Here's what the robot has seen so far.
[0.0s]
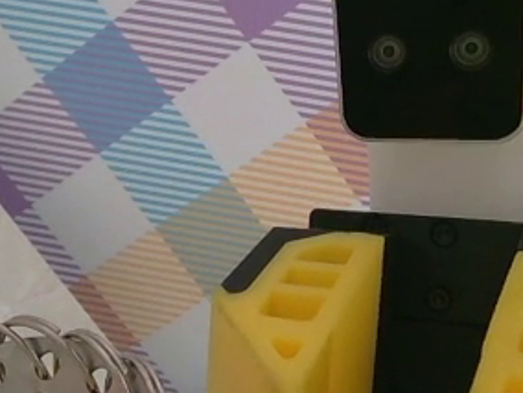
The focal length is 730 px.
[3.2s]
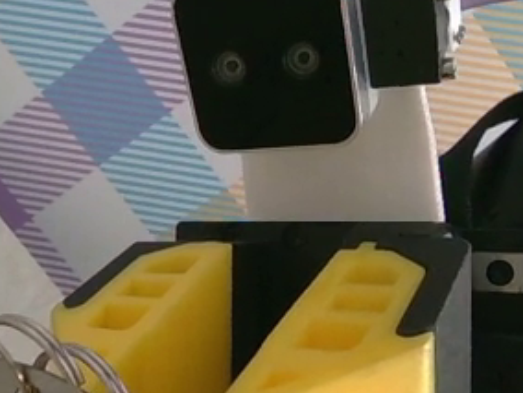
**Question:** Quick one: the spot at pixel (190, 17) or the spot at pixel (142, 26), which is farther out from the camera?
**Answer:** The spot at pixel (142, 26)

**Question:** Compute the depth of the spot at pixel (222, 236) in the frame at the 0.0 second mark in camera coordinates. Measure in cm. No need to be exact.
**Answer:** 70 cm

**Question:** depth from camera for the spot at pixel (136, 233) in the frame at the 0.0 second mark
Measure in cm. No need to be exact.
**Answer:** 70 cm

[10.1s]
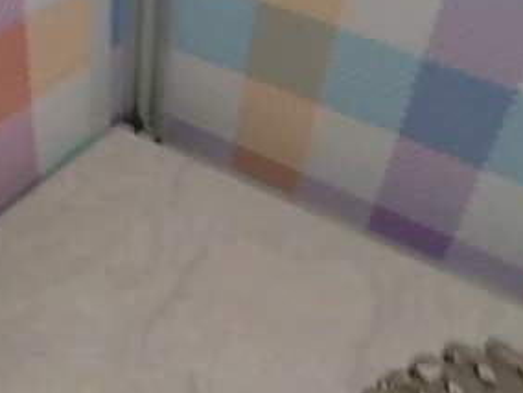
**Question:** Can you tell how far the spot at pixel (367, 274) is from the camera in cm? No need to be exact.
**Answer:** 68 cm

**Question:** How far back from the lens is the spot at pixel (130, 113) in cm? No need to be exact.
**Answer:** 84 cm

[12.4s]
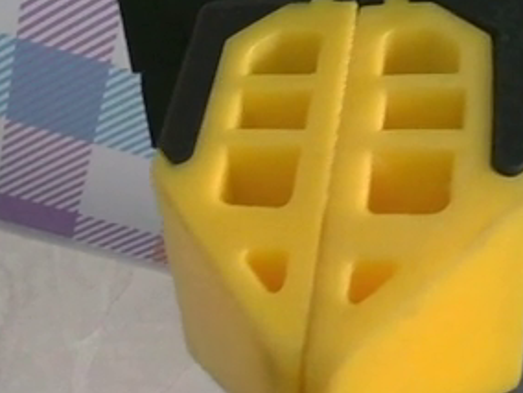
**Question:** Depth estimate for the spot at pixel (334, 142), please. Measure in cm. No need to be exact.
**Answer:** 10 cm

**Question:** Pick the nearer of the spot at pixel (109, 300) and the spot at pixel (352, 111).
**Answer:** The spot at pixel (352, 111)

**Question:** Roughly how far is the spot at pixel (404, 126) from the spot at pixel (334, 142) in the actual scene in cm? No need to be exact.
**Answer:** 1 cm

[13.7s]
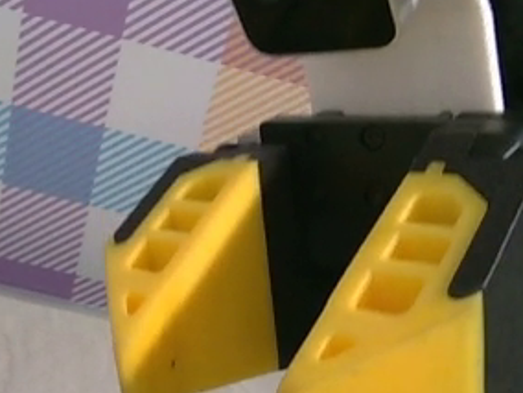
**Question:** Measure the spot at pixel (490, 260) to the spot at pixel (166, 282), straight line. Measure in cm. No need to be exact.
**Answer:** 6 cm

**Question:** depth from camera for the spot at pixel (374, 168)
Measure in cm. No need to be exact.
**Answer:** 18 cm

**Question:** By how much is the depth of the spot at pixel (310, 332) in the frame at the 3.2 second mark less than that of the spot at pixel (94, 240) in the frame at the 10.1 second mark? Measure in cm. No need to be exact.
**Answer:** 54 cm

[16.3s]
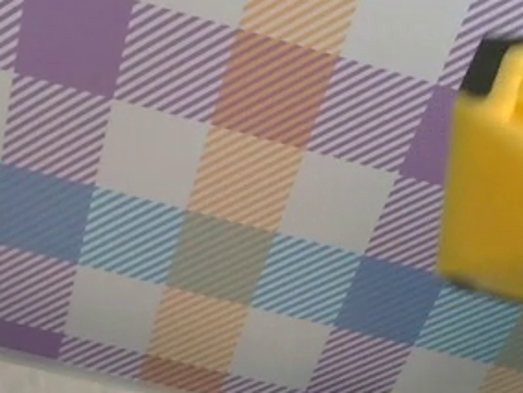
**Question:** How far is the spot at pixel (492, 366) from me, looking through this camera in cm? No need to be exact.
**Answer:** 77 cm

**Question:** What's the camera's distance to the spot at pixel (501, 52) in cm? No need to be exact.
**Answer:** 16 cm

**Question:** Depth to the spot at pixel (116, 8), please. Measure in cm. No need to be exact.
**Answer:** 59 cm

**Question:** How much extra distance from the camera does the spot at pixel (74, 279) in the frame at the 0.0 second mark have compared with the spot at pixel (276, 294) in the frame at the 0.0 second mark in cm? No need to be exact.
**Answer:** 58 cm

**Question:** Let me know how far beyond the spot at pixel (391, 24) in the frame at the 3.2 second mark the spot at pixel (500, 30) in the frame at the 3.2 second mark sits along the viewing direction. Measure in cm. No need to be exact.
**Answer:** 47 cm

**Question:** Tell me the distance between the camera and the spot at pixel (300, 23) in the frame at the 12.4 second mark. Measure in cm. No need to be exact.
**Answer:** 11 cm

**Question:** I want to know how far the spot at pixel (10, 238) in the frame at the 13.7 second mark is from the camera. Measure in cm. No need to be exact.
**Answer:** 73 cm

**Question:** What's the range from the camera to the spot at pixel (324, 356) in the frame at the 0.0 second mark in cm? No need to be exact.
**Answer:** 12 cm

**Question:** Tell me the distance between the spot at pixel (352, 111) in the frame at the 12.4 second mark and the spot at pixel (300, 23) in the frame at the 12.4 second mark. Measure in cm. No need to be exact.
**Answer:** 2 cm

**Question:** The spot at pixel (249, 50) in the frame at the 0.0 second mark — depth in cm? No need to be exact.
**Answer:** 65 cm

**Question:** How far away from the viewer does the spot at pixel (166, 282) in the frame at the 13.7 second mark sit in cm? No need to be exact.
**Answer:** 15 cm

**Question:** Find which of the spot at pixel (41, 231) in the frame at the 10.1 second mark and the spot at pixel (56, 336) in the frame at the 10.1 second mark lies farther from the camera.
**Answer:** The spot at pixel (41, 231) in the frame at the 10.1 second mark

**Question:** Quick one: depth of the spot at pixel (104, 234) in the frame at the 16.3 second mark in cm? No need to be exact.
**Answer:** 69 cm

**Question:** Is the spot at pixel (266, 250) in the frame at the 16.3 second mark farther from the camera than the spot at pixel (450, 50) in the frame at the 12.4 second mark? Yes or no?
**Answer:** Yes

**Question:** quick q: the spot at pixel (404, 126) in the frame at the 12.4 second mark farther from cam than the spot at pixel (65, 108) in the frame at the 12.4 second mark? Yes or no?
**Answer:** No

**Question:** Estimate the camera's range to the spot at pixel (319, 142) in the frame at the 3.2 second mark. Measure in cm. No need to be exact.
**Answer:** 17 cm

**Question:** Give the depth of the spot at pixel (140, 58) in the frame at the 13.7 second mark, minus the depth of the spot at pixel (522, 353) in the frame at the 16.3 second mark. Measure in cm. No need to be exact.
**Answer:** -12 cm

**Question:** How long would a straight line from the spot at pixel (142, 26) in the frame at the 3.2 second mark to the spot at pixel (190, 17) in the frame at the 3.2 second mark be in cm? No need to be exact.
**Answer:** 50 cm

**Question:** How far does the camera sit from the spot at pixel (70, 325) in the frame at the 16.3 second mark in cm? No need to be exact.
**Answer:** 73 cm

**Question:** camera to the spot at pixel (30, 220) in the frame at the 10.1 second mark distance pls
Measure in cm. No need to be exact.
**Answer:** 67 cm

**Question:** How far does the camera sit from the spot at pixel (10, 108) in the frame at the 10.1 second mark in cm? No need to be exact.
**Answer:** 65 cm

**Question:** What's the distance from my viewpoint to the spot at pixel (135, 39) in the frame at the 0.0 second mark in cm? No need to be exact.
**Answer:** 65 cm

